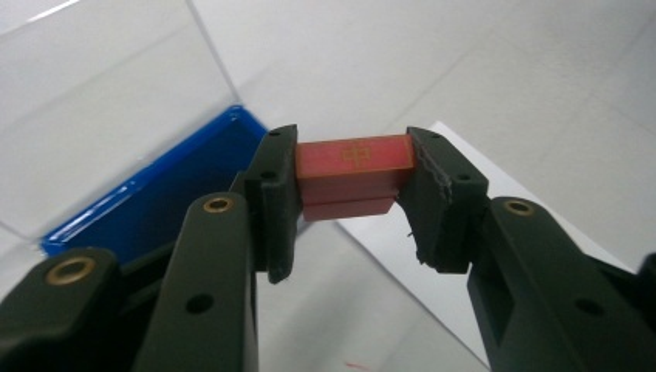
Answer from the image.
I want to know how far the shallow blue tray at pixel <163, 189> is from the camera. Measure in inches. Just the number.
7.5
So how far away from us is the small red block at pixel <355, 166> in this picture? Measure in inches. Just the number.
4.0
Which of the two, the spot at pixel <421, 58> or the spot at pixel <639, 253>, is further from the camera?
spot at pixel <421, 58>
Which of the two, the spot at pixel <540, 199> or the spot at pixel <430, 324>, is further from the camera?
spot at pixel <540, 199>
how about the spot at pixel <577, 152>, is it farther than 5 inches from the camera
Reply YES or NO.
YES
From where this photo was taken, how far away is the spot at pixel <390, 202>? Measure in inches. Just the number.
4.7
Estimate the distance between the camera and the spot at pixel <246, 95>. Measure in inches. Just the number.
9.4
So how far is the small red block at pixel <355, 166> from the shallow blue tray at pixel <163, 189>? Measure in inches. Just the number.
5.4
